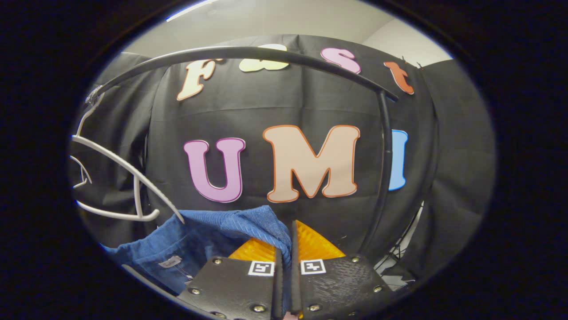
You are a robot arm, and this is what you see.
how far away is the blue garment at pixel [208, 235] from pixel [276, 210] 16.4 inches
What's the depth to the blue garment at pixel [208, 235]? 4.9 inches
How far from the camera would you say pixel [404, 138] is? 18.7 inches
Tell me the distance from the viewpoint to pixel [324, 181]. 19.8 inches
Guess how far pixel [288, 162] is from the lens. 19.4 inches
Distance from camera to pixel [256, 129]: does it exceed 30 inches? no
